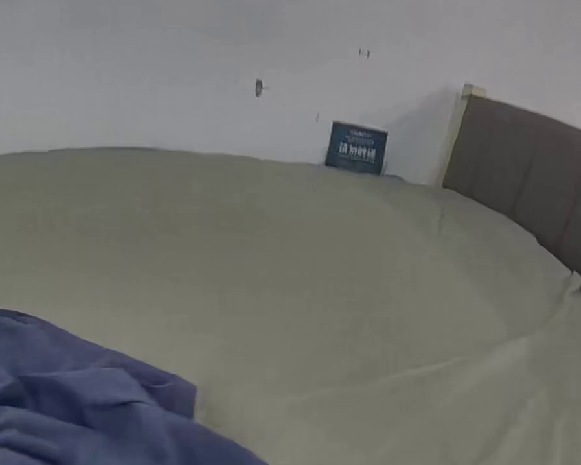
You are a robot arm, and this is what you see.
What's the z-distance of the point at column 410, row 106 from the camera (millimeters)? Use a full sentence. The distance from the camera to the point at column 410, row 106 is 1059mm.
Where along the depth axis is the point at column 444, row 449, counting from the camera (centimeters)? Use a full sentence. The point at column 444, row 449 lies at roughly 22.1cm from the camera.
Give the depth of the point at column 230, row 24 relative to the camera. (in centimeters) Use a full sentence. The point at column 230, row 24 has a depth from the camera of 86.0cm.
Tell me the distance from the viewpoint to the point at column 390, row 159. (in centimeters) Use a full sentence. The estimated depth of the point at column 390, row 159 from the camera is 112.3cm.
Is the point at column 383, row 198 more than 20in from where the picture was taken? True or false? true
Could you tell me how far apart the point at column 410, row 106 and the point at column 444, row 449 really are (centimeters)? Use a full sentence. Taking depth into account, the point at column 410, row 106 and the point at column 444, row 449 are 102.5cm apart.
